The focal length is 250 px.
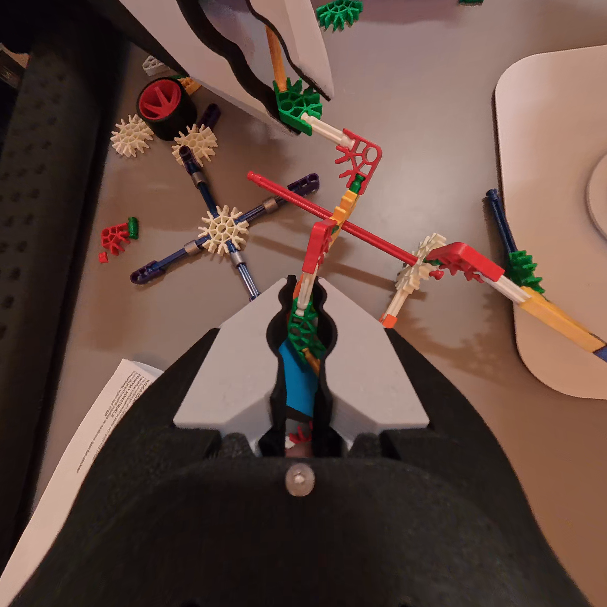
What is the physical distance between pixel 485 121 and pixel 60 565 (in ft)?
0.903

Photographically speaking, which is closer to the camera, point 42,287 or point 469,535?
point 469,535

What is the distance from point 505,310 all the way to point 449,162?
0.107 meters

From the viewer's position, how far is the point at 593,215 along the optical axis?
0.493ft

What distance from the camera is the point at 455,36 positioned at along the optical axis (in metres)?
0.193

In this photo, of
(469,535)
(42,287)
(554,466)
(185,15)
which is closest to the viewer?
(469,535)

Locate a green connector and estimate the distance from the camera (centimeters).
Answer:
[303,325], 14.3 centimeters

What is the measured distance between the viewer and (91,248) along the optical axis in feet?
0.705

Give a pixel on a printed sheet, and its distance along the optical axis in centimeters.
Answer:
(98,427), 16.4 centimeters

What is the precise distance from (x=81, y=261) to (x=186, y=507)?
247 mm

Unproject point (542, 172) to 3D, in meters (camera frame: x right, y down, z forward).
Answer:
(0.153, -0.084, 0.163)

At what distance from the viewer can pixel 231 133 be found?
212 mm

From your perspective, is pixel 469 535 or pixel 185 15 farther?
pixel 185 15

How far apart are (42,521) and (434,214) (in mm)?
315

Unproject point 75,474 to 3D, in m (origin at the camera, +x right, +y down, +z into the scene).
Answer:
(-0.143, 0.107, 0.159)

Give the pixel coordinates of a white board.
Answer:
[551, 213]

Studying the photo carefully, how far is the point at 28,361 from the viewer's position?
0.603 feet

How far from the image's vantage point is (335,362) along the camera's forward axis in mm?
80

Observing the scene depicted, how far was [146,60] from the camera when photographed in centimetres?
24.0

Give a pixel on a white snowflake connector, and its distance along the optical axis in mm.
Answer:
(223, 229), 196 mm

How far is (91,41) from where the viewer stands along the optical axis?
227mm

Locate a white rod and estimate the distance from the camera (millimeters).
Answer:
[307, 282], 126 millimeters

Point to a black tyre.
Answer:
[164,105]
